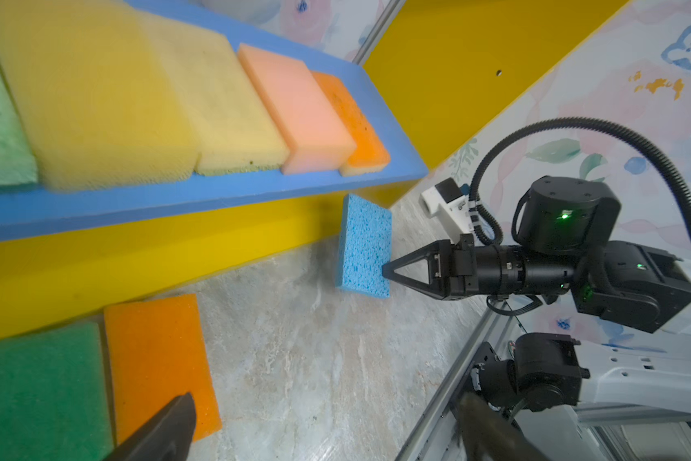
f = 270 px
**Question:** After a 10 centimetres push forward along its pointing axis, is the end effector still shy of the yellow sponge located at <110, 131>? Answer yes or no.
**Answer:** no

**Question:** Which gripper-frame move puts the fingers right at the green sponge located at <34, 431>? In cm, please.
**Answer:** 18.2 left, then 8.4 down, then 4.7 forward

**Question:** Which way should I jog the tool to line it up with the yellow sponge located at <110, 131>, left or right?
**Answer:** left

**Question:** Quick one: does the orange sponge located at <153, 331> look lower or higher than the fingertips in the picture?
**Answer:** higher

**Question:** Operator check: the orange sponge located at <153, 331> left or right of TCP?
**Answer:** left

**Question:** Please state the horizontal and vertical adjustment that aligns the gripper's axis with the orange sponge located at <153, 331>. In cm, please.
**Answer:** 14.3 left, then 7.2 down

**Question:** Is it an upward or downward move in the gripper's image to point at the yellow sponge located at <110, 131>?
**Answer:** up

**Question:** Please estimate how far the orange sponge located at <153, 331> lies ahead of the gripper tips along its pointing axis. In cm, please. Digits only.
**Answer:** 12.0

